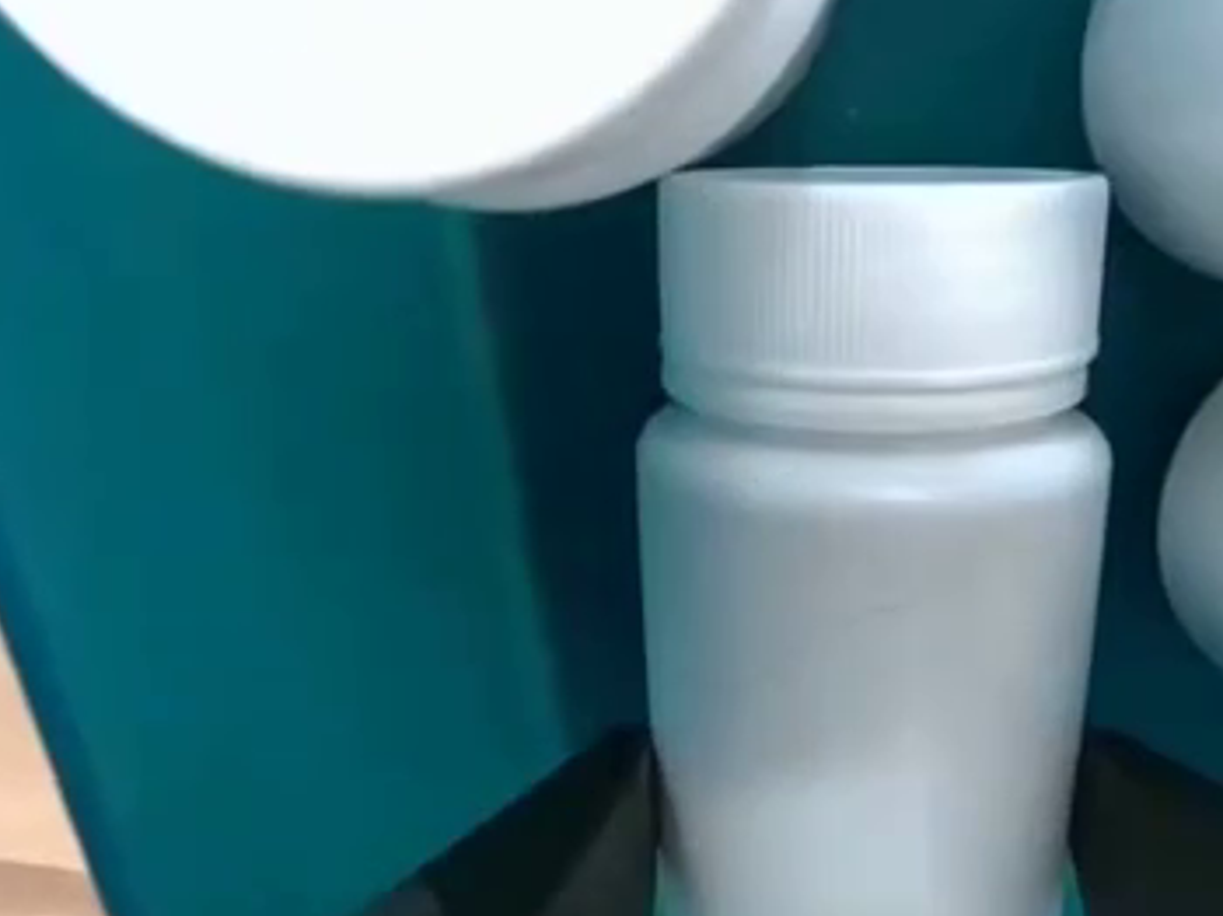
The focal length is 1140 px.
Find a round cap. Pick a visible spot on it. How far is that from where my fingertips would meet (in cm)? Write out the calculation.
Where the fingertips would meet: at (869, 778), depth ≈ 11.0 cm
Round cap: at (882, 291), depth ≈ 7.4 cm
Ahead = object depth − fingertip depth = 7.4 − 11.0 = -3.6 cm
Right of the fingertips ≈ -0.2 cm
Down from the fingertips ≈ -3.8 cm
Distance = √(ahead² + right² + down²) = √((-3.6)² + (-0.2)² + (-3.8)²) = 5.2 cm
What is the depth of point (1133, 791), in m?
0.09
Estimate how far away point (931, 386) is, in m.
0.07
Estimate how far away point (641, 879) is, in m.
0.09
